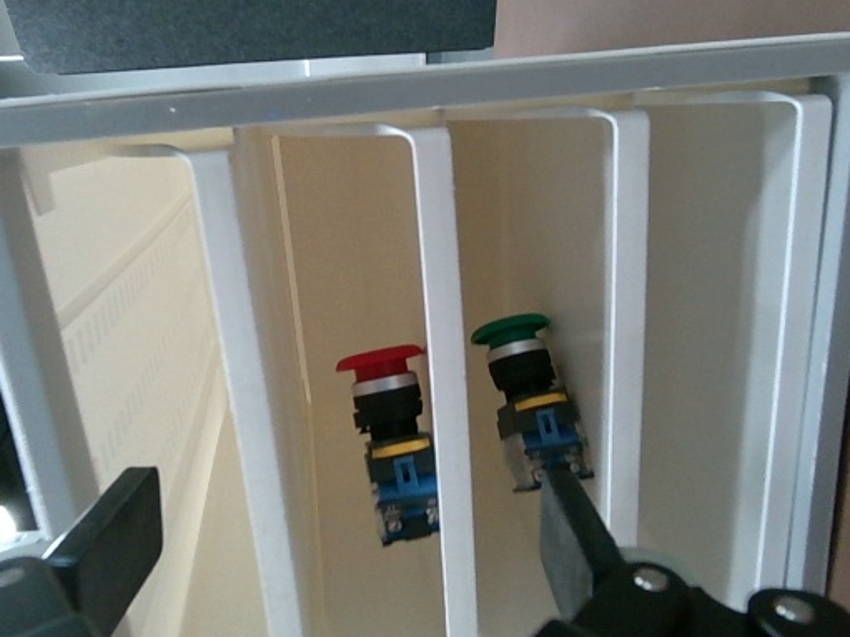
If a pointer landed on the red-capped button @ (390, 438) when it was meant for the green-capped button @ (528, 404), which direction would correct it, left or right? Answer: right
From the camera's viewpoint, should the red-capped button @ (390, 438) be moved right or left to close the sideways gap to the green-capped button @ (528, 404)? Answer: right
